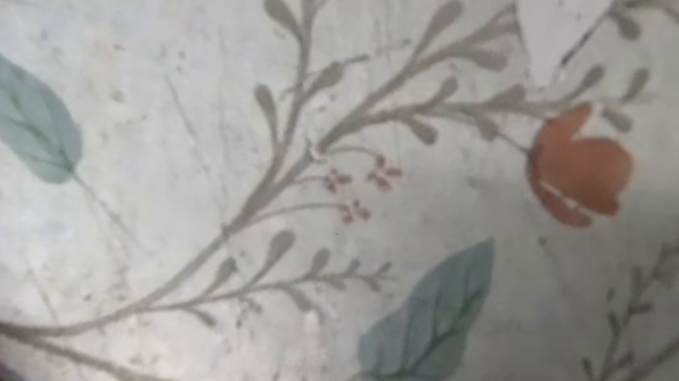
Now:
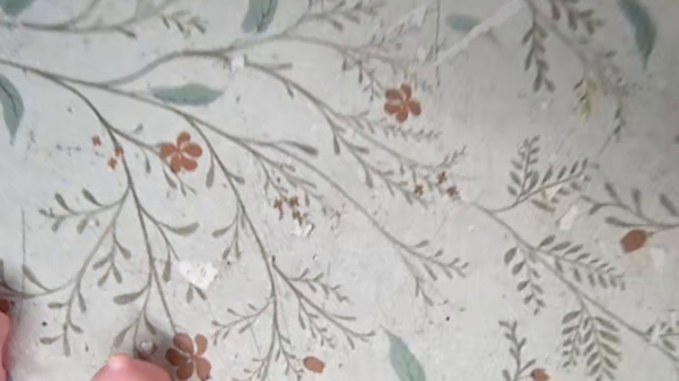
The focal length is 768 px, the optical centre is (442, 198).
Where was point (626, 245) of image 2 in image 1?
out of view
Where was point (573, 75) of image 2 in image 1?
out of view
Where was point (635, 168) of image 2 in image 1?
out of view
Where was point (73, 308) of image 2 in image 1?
out of view
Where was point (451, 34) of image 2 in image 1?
out of view
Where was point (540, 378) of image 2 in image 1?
out of view
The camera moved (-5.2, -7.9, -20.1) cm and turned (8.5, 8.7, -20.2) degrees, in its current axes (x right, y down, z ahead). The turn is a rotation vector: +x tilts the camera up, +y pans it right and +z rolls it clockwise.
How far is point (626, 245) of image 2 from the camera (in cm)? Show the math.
Match in image 1: out of view, so can't triangulate
Depth ≈ 29.3 cm
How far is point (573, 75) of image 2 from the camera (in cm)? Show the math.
Match in image 1: out of view, so can't triangulate
Depth ≈ 29.6 cm
